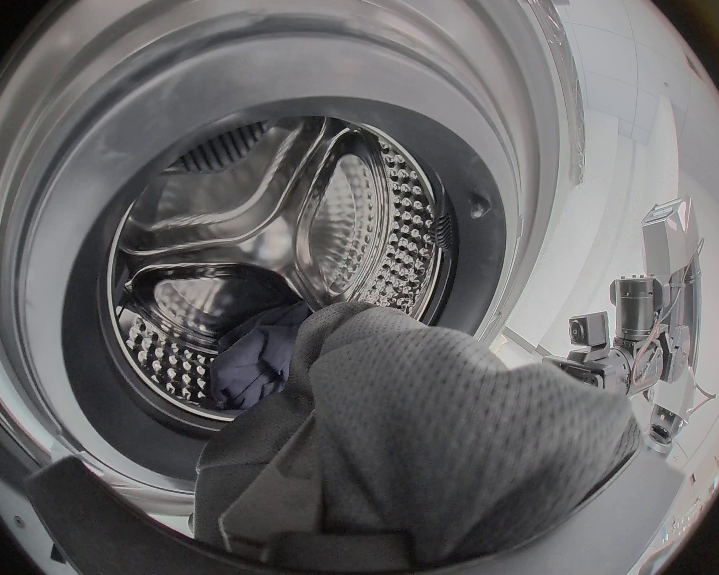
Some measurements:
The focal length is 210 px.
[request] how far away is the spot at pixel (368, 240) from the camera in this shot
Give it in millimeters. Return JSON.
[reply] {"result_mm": 448}
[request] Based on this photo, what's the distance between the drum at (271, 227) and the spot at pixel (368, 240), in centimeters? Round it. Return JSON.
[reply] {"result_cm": 22}
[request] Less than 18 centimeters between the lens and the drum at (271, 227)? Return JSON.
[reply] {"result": false}
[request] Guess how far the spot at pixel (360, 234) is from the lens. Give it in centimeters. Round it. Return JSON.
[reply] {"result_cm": 43}
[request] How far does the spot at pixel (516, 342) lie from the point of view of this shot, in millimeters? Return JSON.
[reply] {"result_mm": 1878}
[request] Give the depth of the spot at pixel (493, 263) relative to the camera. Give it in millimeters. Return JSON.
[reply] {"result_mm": 147}
